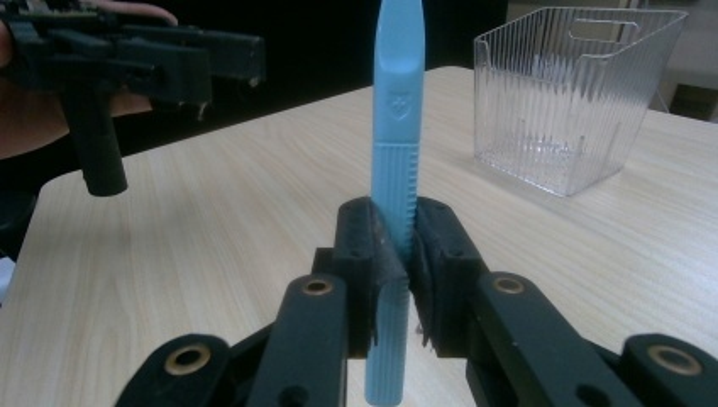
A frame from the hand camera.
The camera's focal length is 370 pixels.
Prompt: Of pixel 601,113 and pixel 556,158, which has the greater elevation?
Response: Pixel 601,113

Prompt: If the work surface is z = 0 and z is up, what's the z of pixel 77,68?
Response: ~13.9 centimeters

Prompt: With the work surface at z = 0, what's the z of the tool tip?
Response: ~10.1 centimeters

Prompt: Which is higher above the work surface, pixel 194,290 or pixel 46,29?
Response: Pixel 46,29

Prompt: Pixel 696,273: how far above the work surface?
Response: ~0.0 centimeters

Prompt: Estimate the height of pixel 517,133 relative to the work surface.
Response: ~4.0 centimeters

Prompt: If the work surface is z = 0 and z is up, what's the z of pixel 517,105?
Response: ~6.2 centimeters

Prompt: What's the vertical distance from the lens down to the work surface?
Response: ~17.1 centimeters

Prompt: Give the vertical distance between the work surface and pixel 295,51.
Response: ~4.5 centimeters

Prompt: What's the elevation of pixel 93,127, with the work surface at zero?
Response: ~9.8 centimeters

